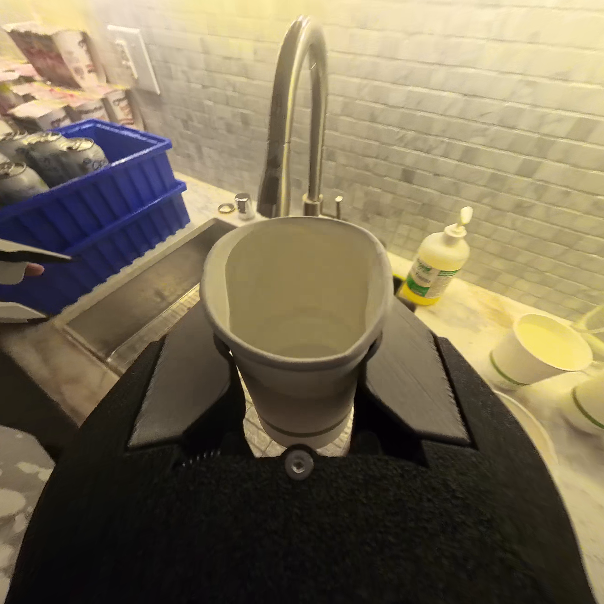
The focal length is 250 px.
depth of the tall faucet at pixel (281, 113) ... 27.4 centimeters
measured depth of the white paper cup at pixel (294, 294) ... 15.9 centimeters
depth to the spot at pixel (81, 233) ... 46.6 centimeters
the spot at pixel (261, 438) depth estimate ... 51.3 centimeters
est. distance the tall faucet at pixel (281, 113) to the white paper cup at pixel (294, 294) ... 23.0 centimeters
the spot at pixel (494, 94) z distance from camera ... 35.4 centimeters
